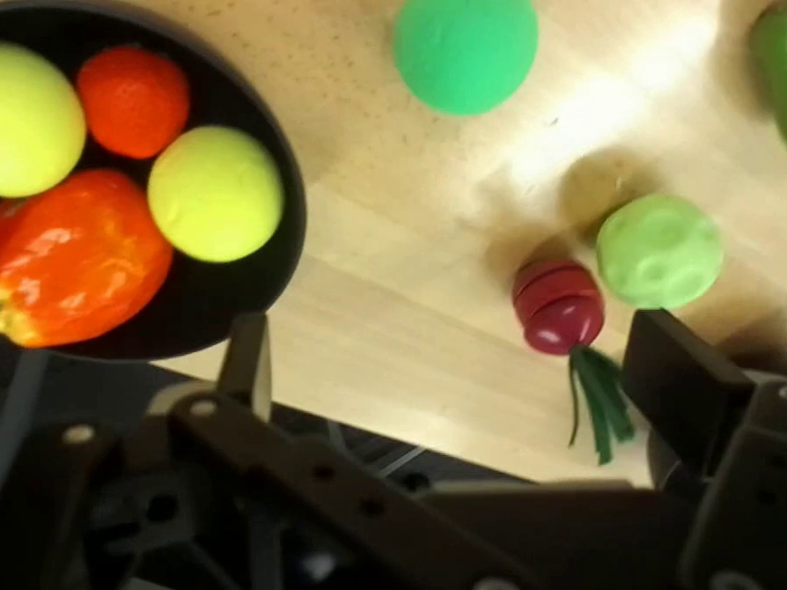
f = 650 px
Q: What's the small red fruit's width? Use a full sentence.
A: The estimated width of the small red fruit is 4.4 centimeters.
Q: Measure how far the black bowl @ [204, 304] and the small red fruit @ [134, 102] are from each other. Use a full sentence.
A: The distance from the black bowl to the small red fruit is 11.4 centimeters.
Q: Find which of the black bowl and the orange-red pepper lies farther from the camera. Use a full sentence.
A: Out of the black bowl and the orange-red pepper, the one further from the camera is the black bowl.
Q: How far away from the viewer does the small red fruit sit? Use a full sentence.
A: In camera coordinates, the small red fruit has a depth of 26.0 centimeters.
